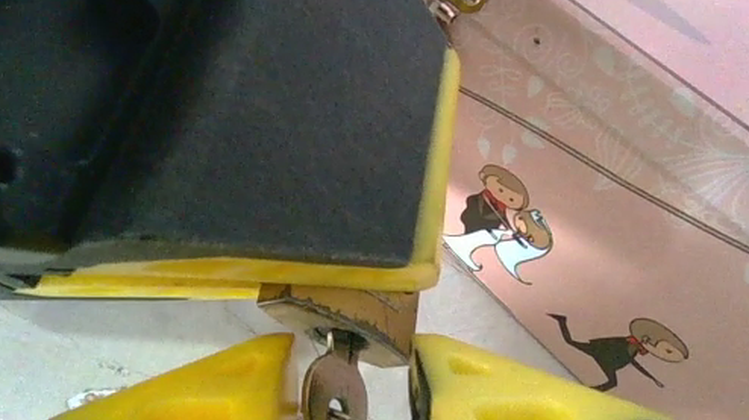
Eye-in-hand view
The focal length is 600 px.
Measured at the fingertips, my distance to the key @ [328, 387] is 0.5 cm.
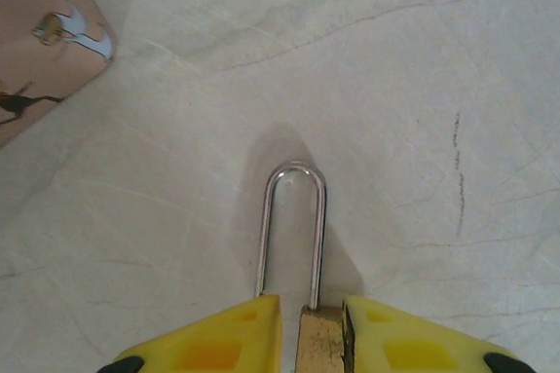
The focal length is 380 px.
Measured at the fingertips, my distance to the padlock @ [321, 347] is 4.9 cm.
